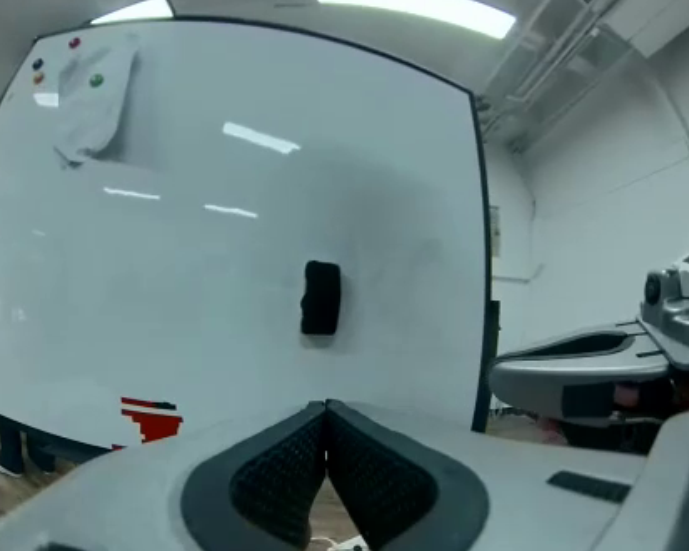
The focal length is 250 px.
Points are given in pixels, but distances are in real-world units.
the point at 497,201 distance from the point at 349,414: 302.7cm
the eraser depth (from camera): 37.4cm
